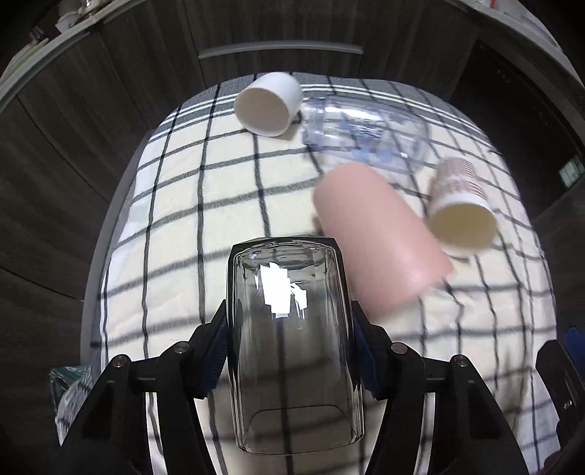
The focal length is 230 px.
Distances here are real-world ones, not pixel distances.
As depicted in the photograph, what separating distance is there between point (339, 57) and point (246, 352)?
0.901 meters

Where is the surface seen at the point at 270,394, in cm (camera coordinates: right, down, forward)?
(-0.8, 5.8, 7.5)

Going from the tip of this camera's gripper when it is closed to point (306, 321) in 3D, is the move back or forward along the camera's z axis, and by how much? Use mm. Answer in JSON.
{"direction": "back", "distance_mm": 44}

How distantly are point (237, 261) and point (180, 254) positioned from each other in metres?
0.122

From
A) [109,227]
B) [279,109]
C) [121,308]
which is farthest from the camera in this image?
[109,227]

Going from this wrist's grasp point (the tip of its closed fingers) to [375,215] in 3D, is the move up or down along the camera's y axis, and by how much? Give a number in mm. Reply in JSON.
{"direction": "up", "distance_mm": 56}

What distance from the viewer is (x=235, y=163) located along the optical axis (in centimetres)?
22.9

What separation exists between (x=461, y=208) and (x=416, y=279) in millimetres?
92

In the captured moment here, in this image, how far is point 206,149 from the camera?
0.240 meters

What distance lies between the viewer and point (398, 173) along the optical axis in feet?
0.729

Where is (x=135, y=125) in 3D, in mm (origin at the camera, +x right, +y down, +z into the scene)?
(-738, -590, 763)

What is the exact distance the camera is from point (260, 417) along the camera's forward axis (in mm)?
72

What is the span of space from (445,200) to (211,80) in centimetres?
92.7

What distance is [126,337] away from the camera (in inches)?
6.21

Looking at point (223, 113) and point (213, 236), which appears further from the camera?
point (223, 113)

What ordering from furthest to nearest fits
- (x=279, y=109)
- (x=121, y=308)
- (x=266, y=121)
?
(x=266, y=121) → (x=279, y=109) → (x=121, y=308)

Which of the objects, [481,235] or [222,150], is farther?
[222,150]

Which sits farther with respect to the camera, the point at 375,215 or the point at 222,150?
the point at 222,150

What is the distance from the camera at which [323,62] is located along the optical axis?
603 millimetres

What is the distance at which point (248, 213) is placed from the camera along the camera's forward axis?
0.669ft

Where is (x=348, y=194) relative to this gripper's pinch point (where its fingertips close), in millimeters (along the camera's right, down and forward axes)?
(39, -71, 13)

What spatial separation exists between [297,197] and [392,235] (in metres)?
0.111

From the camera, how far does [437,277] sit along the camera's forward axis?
0.343 ft

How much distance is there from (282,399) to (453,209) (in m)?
0.178

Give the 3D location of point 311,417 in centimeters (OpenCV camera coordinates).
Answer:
(0.8, 6.6, 7.0)

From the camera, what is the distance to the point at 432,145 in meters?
0.244

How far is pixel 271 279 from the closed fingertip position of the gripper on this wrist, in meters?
0.045
